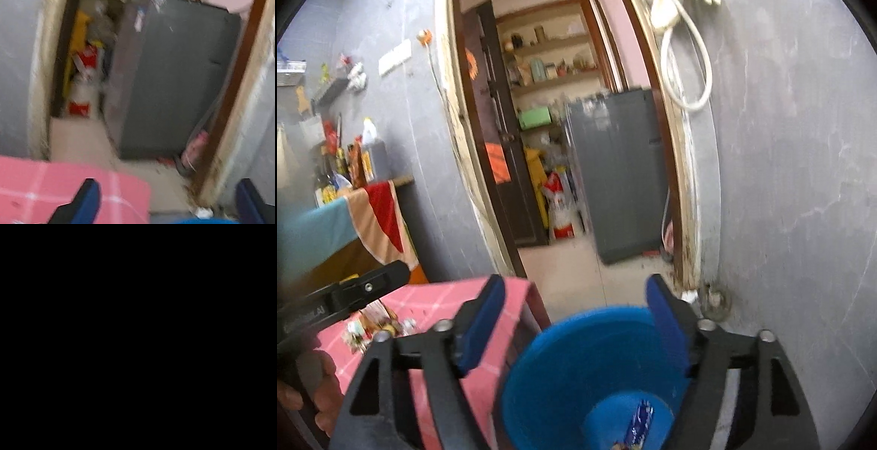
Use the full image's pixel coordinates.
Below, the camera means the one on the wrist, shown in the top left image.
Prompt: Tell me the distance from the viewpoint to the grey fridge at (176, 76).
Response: 109.5 cm

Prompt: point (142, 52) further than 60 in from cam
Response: no

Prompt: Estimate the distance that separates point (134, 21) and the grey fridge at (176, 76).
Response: 34.1 cm

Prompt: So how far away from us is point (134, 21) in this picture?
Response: 112.0 cm

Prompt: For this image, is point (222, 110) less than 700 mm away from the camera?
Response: no

